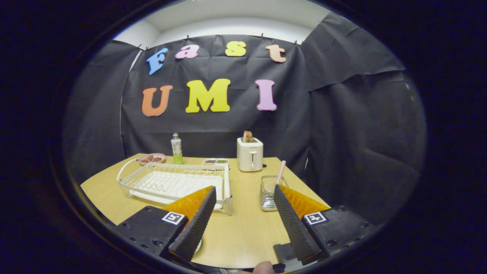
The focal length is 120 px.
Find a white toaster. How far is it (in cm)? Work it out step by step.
Location: (249, 149)
Edge pixels: (237, 154), (262, 154)
Size in the image = 262 - 237 = 25 px
Actual size ≈ 12.7 cm
Distance from the camera = focal length * actual size / size in the image = 120 * 12.7 / 25 = 61.0 cm
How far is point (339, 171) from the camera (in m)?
0.60
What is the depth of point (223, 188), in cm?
42.6
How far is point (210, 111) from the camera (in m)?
0.87
